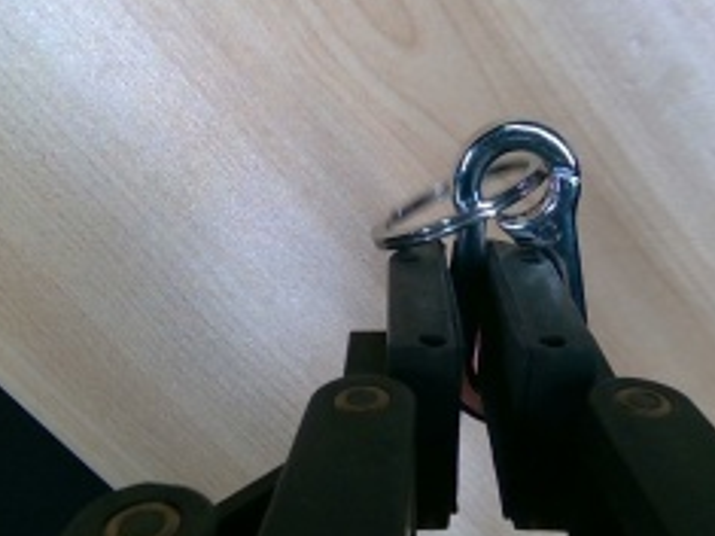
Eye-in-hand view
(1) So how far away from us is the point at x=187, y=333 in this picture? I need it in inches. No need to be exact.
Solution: The distance between the lens and the point at x=187, y=333 is 7in.
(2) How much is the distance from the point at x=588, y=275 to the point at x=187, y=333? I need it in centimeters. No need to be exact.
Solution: The real-world distance between the point at x=588, y=275 and the point at x=187, y=333 is approximately 10cm.
